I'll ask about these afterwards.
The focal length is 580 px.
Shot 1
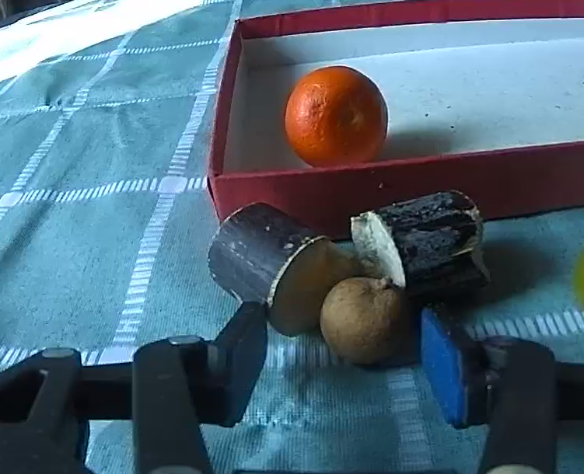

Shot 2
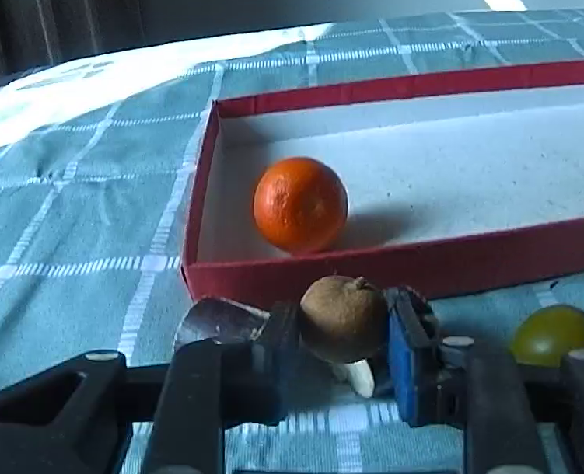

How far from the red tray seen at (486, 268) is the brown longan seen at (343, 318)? 4.5 inches
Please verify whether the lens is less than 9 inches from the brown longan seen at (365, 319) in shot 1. yes
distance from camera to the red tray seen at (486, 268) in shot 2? 9.0 inches
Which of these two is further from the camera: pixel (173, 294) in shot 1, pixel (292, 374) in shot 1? pixel (173, 294) in shot 1
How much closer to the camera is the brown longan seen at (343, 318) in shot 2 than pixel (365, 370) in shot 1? 1.3 inches
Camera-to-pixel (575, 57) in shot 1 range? 12.9 inches
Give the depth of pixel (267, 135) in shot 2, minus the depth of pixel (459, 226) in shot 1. 8.6 inches
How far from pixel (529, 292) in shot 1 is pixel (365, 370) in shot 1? 2.5 inches
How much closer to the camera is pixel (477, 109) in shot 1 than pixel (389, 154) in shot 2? 2.7 inches
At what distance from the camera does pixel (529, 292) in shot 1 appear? 7.2 inches
